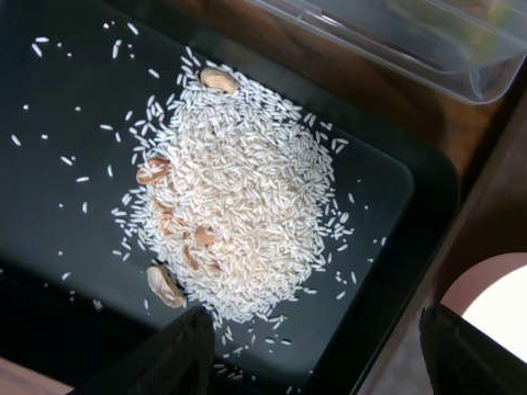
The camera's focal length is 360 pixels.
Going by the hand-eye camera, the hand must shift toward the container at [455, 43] up.
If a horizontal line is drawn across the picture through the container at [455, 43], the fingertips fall below it.
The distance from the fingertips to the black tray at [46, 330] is 18 cm.
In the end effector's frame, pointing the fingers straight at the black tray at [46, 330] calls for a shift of 15 cm left and 8 cm down.
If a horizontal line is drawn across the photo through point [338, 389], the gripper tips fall above it.
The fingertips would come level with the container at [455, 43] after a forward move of 13 cm.
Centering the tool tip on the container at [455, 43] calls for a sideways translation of 7 cm right.
